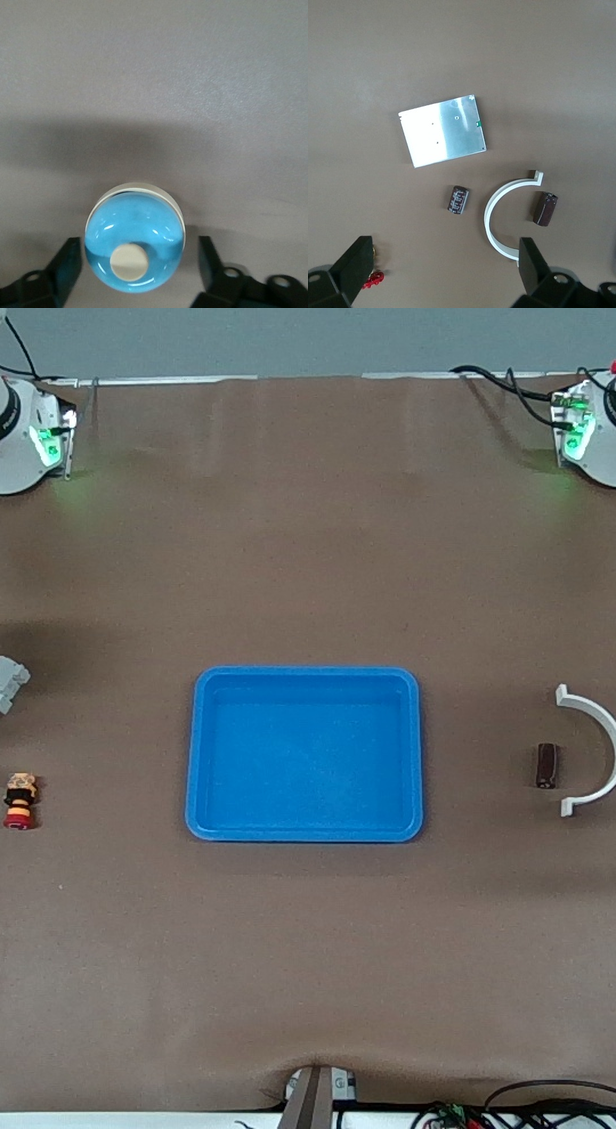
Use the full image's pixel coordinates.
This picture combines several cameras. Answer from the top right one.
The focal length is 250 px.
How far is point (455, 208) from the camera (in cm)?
46.2
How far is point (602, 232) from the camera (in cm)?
51.1
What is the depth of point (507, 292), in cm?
53.4
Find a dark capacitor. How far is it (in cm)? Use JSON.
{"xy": [458, 201], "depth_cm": 46.0}
